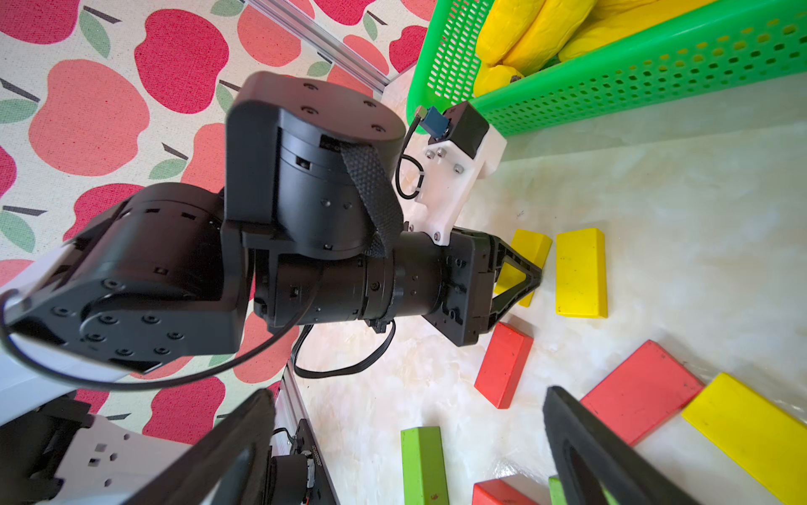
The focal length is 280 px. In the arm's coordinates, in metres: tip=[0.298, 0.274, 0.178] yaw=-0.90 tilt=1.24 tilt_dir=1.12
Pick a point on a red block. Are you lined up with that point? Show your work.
Red block: at (645, 392)
Spot straight below the gripper: (610, 419)
Gap right in the image: about 0.029 m
Gap up in the image: about 0.012 m
Image right, in the arm's axes = (cos(yaw), sin(yaw)) = (cos(-0.90), sin(-0.90)) = (0.622, -0.783)
Image up, in the arm's axes = (-sin(yaw), cos(yaw)) = (0.783, 0.622)
Move = gap right * image right + gap up * image up = 0.029 * (0.622, -0.783) + 0.012 * (0.783, 0.622) = (0.027, -0.015) m
Target = tip + move = (0.298, 0.274) + (0.027, -0.015) = (0.325, 0.259) m
Length of the move = sqrt(0.027^2 + (-0.015)^2) = 0.031 m
Lined up (within 0.02 m)? 0.031 >= 0.02, so no
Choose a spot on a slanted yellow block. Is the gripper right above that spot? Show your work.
Slanted yellow block: at (531, 244)
Spot straight below the gripper: (610, 419)
Gap right in the image: about -0.014 m
Gap up in the image: about 0.125 m
Image right, in the arm's axes = (cos(yaw), sin(yaw)) = (cos(-0.90), sin(-0.90)) = (0.622, -0.783)
Image up, in the arm's axes = (-sin(yaw), cos(yaw)) = (0.783, 0.622)
Move = gap right * image right + gap up * image up = -0.014 * (0.622, -0.783) + 0.125 * (0.783, 0.622) = (0.089, 0.089) m
Target = tip + move = (0.298, 0.274) + (0.089, 0.089) = (0.387, 0.363) m
Length of the move = sqrt(0.089^2 + 0.089^2) = 0.126 m
Lined up (within 0.02 m)? 0.126 >= 0.02, so no
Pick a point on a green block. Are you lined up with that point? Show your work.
Green block: at (421, 442)
Spot straight below the gripper: (610, 419)
Gap right in the image: about -0.159 m
Gap up in the image: about -0.015 m
Image right, in the arm's axes = (cos(yaw), sin(yaw)) = (cos(-0.90), sin(-0.90)) = (0.622, -0.783)
Image up, in the arm's axes = (-sin(yaw), cos(yaw)) = (0.783, 0.622)
Move = gap right * image right + gap up * image up = -0.159 * (0.622, -0.783) + (-0.015) * (0.783, 0.622) = (-0.111, 0.115) m
Target = tip + move = (0.298, 0.274) + (-0.111, 0.115) = (0.187, 0.389) m
Length of the move = sqrt((-0.111)^2 + 0.115^2) = 0.160 m
Lined up (within 0.02 m)? 0.160 >= 0.02, so no
